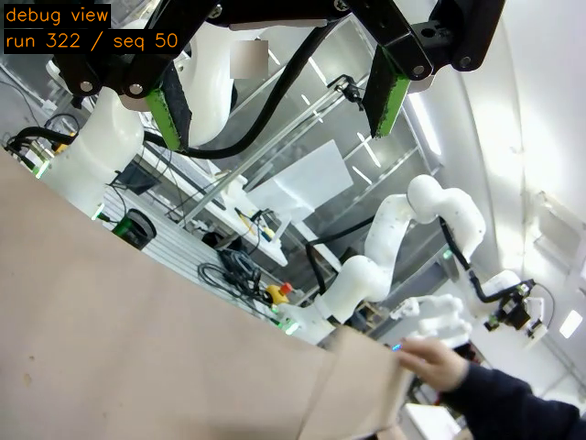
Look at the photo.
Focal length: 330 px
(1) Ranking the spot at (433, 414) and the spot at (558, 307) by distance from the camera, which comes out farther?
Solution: the spot at (558, 307)
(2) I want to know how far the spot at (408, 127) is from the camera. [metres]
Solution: roughly 3.9 m
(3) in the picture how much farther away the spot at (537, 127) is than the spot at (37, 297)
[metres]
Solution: roughly 1.7 m
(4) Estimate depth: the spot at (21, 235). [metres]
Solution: roughly 0.3 m
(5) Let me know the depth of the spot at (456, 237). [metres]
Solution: roughly 0.9 m
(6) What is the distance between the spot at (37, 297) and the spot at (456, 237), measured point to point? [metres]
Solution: roughly 0.9 m
